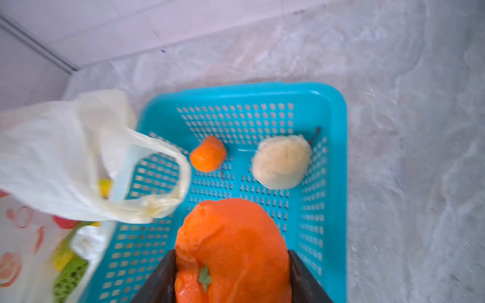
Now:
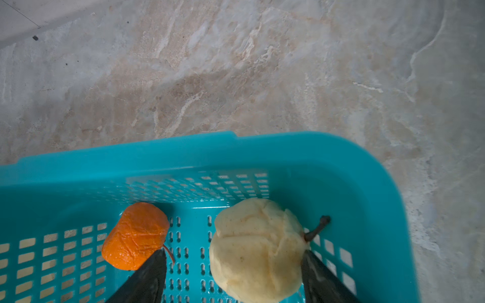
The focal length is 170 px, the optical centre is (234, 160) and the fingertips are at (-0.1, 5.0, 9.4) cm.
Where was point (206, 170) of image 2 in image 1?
[263, 97]
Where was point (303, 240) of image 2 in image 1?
[307, 142]
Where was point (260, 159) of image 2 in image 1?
[291, 93]
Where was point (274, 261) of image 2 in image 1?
[291, 149]
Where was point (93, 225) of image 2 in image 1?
[183, 149]
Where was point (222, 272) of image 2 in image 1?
[261, 158]
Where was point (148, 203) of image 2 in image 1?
[217, 138]
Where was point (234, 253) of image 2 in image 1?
[270, 147]
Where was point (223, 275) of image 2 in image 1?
[262, 160]
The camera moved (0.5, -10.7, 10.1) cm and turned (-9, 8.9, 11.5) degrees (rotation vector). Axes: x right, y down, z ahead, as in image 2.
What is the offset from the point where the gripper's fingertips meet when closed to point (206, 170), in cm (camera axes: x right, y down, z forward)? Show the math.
Match in image 1: (263, 97)
Lens distortion: small, but non-square pixels can throw off triangulation
Depth by eye ≈ 8.6 cm
Right of the camera = (x - centre x) · depth / focal length = (206 - 234) · 8.6 / 170 = -1.4 cm
Down from the camera = (y - centre y) · depth / focal length = (170 - 160) · 8.6 / 170 = 0.5 cm
Offset = (right, down, depth) - fingertips = (-1.4, 0.5, 8.6) - (-0.1, 5.0, 9.4) = (-1.3, -4.5, -0.8) cm
If I closed now, would that point be between the fingertips? no
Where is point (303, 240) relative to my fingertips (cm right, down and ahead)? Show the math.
Match in image 1: (307, 142)
Lens distortion: small
Without the rotation = (307, 142) rotated by (9, -8.9, -11.5) degrees = (272, 105)
Shift in y = 105 - 240 = -135 px
Pixels from centre = 105 - 160 = -55 px
Depth = (focal length · move down - pixels from centre · move ahead) / shift = (170 · (-10.7) - (-55) · 10.1) / (-135) = (-1819 - (-555.5)) / (-135) = -1263.5 / (-135) = 9.4 cm
Right of the camera ≈ 3.8 cm
Down from the camera ≈ 4.1 cm
Offset = (right, down, depth) - fingertips = (3.8, 4.1, 9.4) - (-0.1, 5.0, 9.4) = (3.9, -0.9, 0.0) cm
If I closed now, would that point be between the fingertips? maybe
